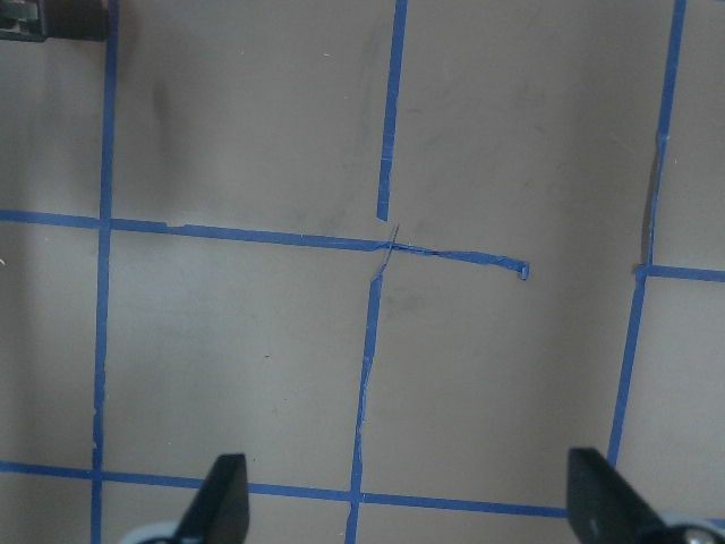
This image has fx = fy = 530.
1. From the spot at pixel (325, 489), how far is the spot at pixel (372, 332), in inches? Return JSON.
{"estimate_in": 6.1}
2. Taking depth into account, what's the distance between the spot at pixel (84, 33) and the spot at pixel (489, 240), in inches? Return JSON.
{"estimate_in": 14.7}
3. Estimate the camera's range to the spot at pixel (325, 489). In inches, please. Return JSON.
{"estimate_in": 19.3}
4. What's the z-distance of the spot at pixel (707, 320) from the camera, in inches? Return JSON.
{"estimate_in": 18.6}
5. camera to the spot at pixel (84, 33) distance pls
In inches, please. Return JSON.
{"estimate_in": 16.4}
